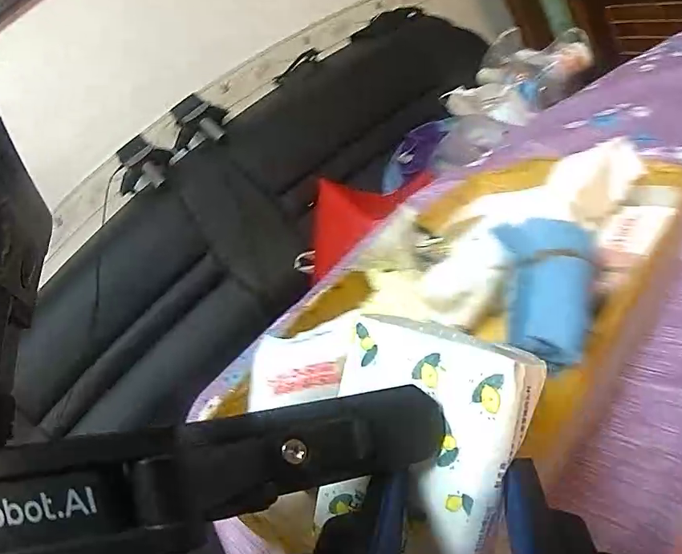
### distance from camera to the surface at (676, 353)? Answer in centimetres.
~19.7 centimetres

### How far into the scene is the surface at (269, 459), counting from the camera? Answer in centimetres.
~9.5 centimetres

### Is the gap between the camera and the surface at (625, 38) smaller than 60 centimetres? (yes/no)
no

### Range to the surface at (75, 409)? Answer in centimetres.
~105.2 centimetres

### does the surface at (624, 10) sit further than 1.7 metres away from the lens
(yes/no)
no

